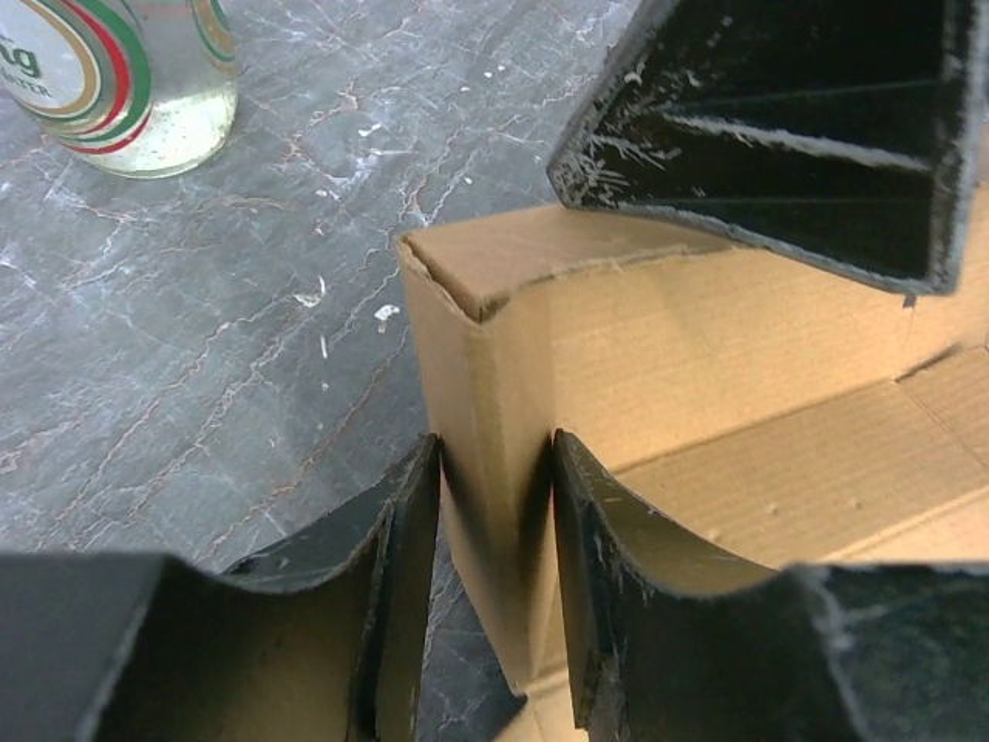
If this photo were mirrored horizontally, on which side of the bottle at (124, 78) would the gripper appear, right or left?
left
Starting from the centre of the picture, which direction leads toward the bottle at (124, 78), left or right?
left
